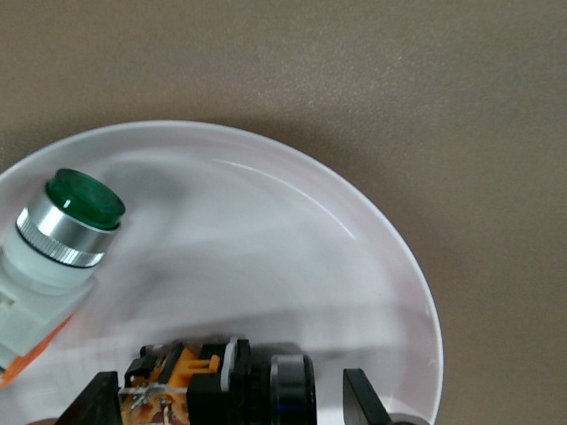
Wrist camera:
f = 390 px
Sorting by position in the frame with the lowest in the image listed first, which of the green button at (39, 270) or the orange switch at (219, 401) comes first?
the orange switch

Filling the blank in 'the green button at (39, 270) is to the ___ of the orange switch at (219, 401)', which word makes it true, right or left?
left

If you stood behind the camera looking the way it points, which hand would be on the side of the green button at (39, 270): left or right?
left

